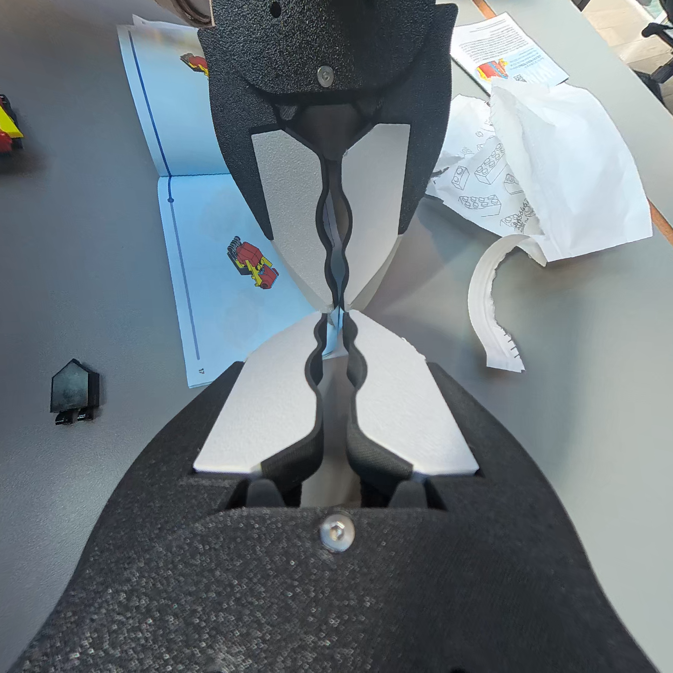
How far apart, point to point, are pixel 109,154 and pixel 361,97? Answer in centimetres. 16.2 centimeters
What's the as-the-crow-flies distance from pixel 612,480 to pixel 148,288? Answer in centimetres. 31.0 centimeters
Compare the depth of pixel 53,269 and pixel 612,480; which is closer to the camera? pixel 53,269
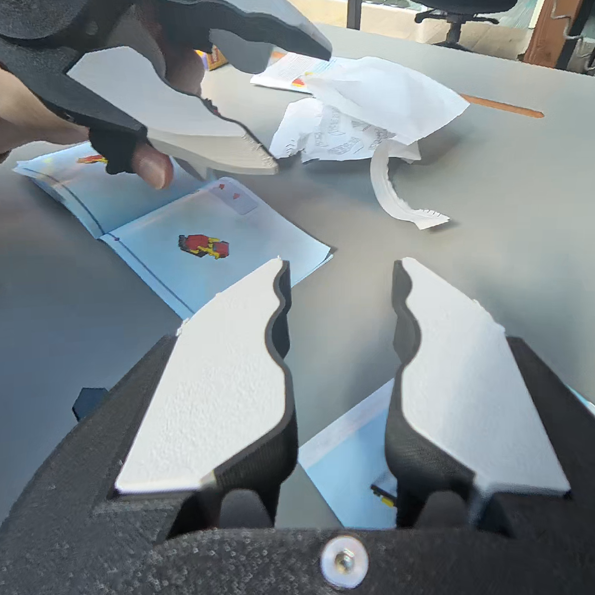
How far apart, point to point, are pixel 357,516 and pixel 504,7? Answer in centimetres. 236.0 centimeters
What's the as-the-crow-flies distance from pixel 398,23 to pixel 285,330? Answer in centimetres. 389.8 centimeters
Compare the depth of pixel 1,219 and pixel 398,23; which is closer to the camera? pixel 1,219
